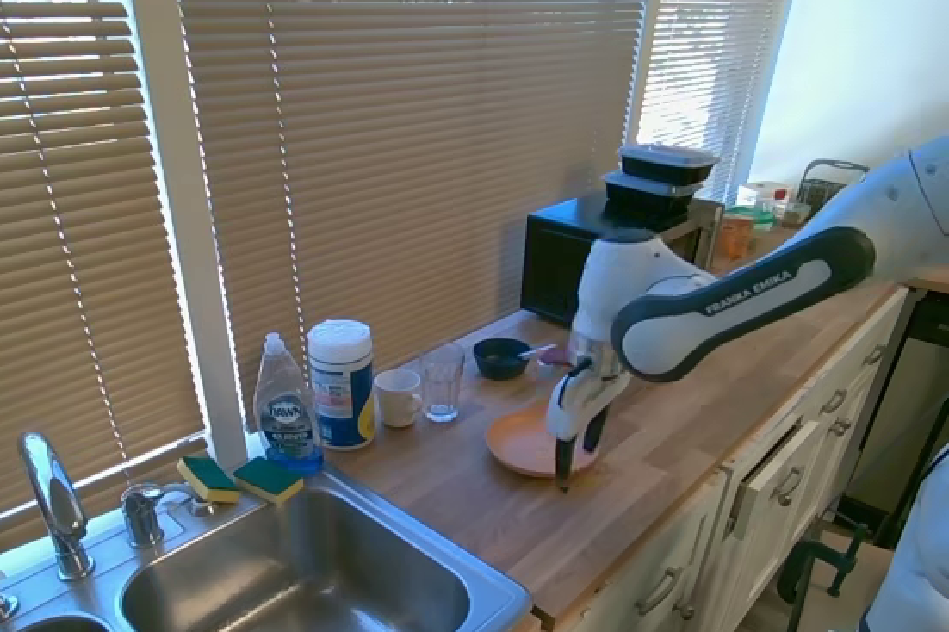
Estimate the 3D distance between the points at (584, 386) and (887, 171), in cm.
37.8
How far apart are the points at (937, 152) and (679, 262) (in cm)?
25.9
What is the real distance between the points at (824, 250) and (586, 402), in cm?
33.5
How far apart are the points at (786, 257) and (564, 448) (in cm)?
38.7
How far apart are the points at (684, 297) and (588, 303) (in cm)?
15.1
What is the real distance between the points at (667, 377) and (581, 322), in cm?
15.9
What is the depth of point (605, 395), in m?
0.962
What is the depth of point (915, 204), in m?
0.625
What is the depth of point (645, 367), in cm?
76.6
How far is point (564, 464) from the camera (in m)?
0.982
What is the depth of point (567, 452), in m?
0.964
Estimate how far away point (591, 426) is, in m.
1.037
